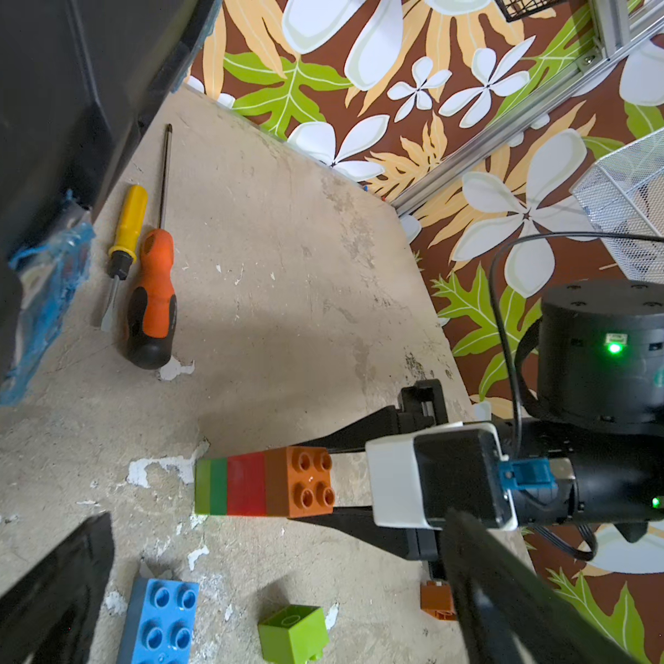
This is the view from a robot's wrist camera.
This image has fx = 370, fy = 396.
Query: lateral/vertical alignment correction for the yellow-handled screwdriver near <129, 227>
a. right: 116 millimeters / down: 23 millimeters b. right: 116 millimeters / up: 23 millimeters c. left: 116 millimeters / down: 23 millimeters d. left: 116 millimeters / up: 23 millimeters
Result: d
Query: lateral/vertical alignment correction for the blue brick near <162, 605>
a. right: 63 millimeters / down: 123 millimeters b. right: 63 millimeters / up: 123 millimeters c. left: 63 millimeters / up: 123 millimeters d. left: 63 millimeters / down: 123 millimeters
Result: d
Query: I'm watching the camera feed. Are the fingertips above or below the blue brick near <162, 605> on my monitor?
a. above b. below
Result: a
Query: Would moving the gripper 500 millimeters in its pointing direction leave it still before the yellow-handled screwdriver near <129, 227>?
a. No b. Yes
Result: a
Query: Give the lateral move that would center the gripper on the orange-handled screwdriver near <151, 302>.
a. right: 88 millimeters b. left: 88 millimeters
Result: b
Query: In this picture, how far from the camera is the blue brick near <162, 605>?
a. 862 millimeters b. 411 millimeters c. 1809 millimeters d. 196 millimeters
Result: d
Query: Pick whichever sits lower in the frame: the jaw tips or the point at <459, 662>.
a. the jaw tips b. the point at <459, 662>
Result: b
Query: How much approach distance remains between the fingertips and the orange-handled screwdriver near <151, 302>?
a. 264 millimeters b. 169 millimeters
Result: b
